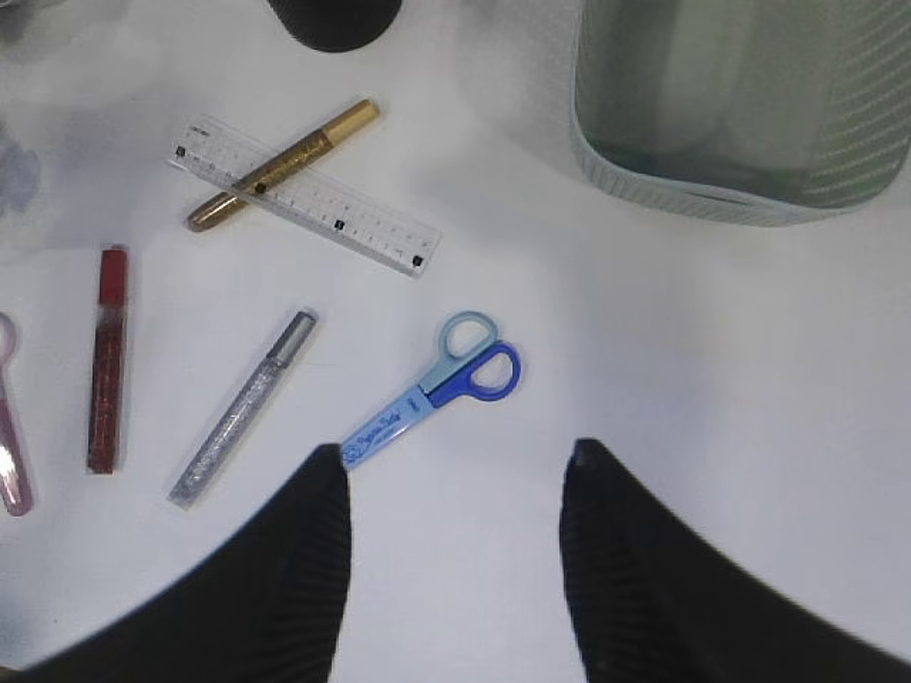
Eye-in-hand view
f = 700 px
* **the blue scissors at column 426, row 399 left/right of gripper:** left
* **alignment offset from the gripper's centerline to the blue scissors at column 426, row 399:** left 1.0 centimeters; down 13.3 centimeters
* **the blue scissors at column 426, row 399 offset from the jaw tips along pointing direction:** 24.0 centimeters
